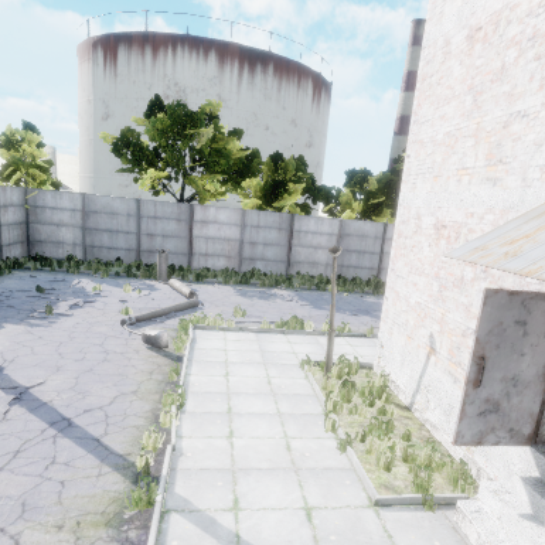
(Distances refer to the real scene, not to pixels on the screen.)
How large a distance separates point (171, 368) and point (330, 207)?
76.7 feet

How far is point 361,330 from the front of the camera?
16.3 metres

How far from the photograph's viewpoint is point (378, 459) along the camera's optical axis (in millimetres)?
7350

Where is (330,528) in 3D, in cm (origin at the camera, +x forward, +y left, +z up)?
(567, -78, -344)

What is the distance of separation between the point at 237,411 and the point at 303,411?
139 cm

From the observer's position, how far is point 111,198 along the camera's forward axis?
84.9 ft

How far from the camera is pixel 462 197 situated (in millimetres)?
8513

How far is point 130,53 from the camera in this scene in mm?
86126

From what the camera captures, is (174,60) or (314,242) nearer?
(314,242)

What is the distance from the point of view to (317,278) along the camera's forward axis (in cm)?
2712

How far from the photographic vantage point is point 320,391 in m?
9.98

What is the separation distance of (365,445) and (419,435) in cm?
130

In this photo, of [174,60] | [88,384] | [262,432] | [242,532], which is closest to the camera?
[242,532]

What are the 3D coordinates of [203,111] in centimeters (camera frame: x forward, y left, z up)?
(2671, 377, 877)

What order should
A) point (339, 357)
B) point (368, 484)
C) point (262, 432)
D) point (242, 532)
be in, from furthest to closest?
point (339, 357)
point (262, 432)
point (368, 484)
point (242, 532)

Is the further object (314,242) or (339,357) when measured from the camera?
(314,242)

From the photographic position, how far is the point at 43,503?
5.83m

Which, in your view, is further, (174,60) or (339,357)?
(174,60)

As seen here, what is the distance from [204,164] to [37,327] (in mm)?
16164

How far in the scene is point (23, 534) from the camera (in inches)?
207

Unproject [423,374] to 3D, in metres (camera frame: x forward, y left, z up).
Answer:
(9.22, -3.21, -2.18)

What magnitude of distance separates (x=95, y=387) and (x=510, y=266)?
841 centimetres

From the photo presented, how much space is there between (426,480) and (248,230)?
21778 mm
